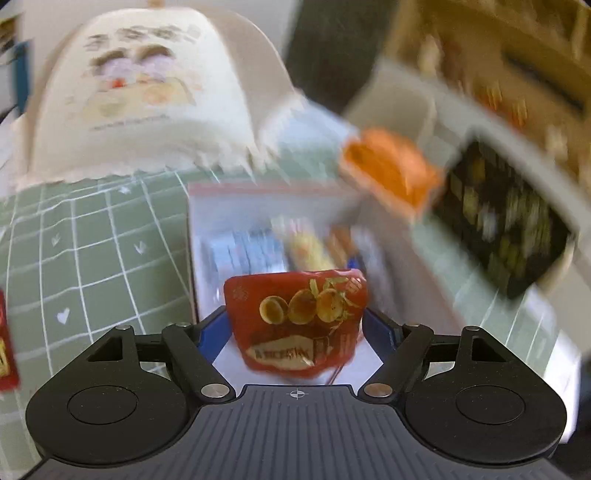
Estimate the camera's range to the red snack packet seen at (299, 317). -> Looks like 0.132 metres.
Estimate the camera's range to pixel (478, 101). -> Looks like 0.985 metres.
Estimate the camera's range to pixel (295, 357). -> Looks like 0.133 metres.
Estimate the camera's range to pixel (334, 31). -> Looks like 1.288 metres.
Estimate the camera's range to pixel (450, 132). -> Looks like 0.979 metres.
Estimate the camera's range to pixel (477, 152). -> Looks like 0.347 metres.
